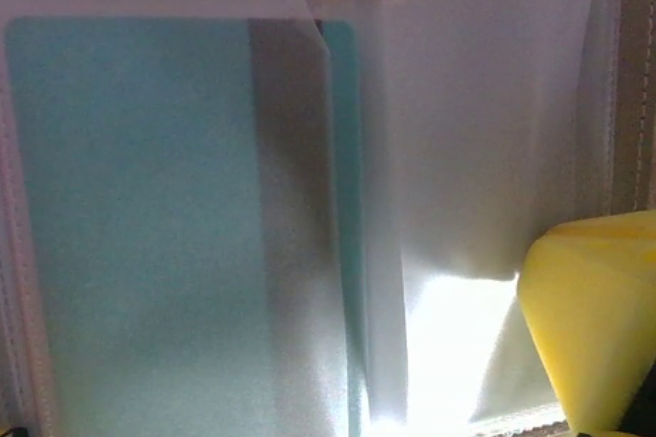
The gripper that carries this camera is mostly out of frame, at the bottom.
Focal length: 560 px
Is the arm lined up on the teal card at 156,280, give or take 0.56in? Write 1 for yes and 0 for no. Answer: 0
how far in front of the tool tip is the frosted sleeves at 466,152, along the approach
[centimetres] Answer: 3.4cm more.
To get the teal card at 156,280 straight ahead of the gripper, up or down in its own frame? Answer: In the tool frame, pointing straight at the teal card at 156,280 requires the gripper to move up.
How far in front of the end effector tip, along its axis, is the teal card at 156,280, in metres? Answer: 0.010m.
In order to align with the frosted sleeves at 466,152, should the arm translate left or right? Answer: Confirmed: right.
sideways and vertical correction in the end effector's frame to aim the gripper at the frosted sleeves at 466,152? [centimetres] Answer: It's 3.1cm right and 3.7cm up in the gripper's frame.
